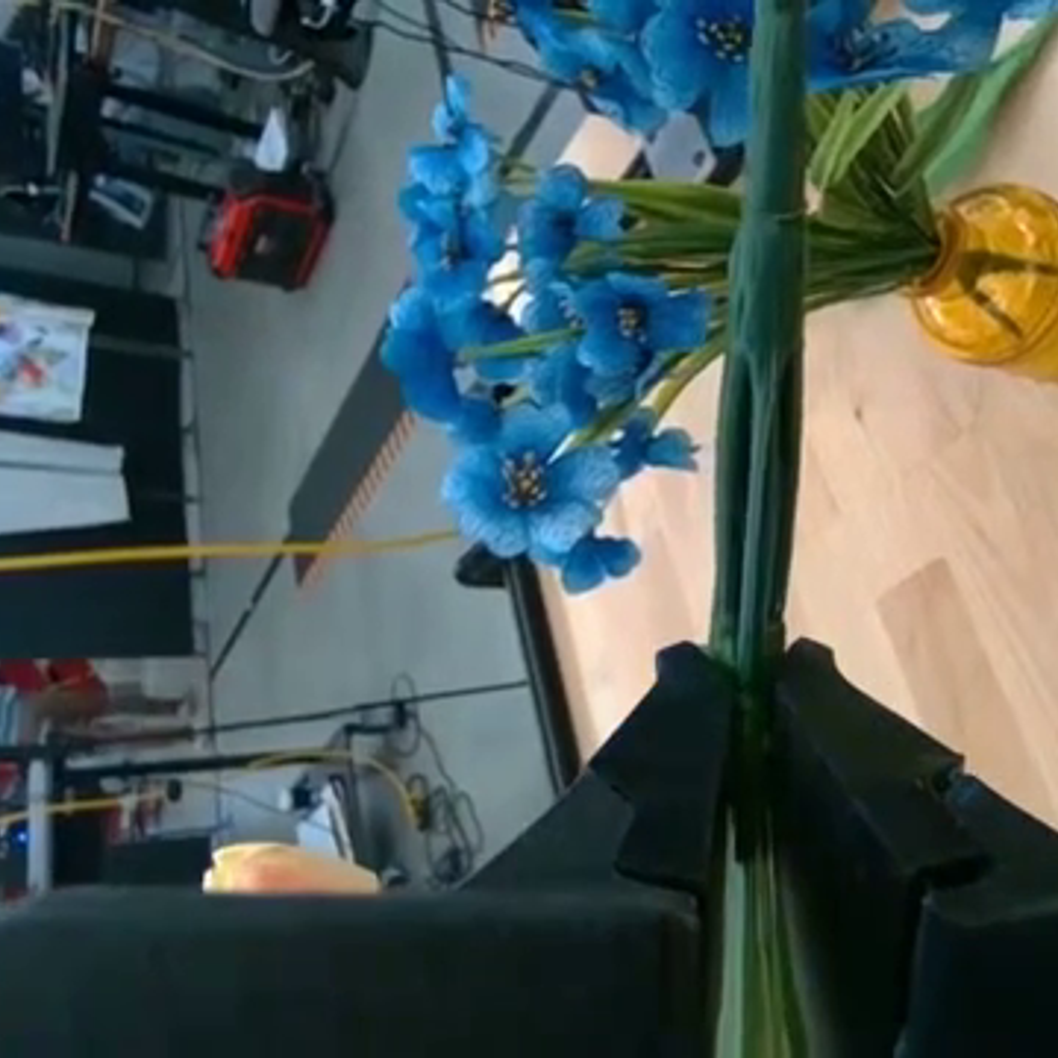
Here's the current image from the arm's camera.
Prompt: Sweeping a sheet leftward across the whole view, which ends up covered last: the blue bloom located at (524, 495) or the yellow vase?
Response: the blue bloom

Prompt: With 12 o'clock as straight ahead, which is closer to the direction of the yellow vase for a viewer at the camera looking where it looks: 9 o'clock or 3 o'clock?
Response: 3 o'clock

Prompt: Under the convention that brightness falls off with distance from the lens in a depth image, which object shows up more brightly, the blue bloom or the yellow vase?
Response: the blue bloom

